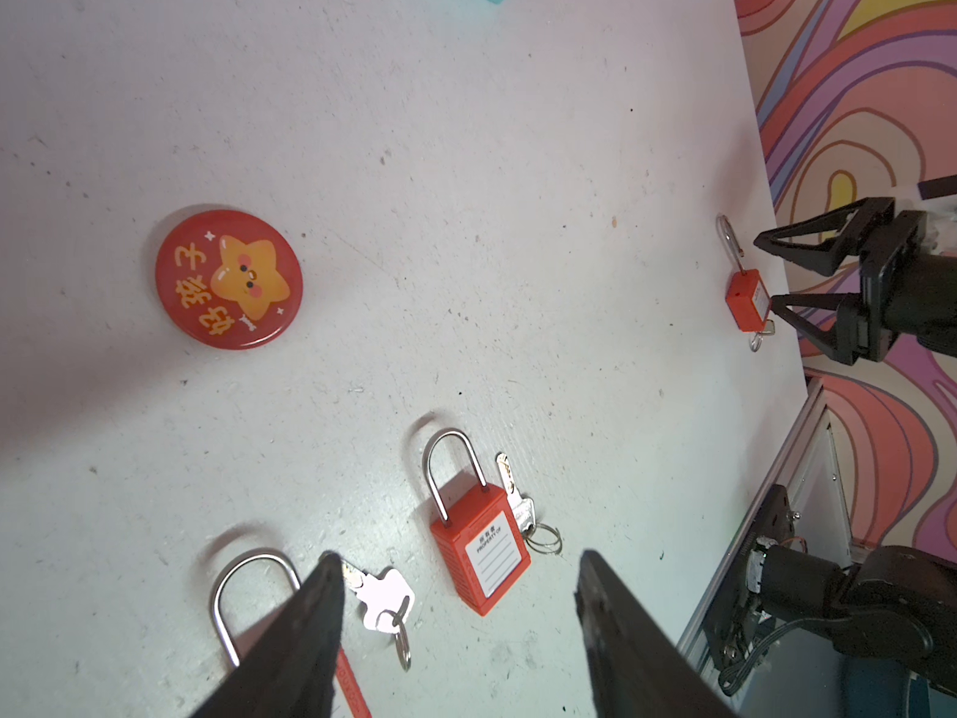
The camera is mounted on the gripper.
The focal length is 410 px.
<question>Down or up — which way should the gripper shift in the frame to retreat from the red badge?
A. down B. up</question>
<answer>A</answer>
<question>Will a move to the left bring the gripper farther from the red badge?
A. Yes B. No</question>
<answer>B</answer>
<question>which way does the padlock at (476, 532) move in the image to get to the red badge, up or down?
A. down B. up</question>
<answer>B</answer>
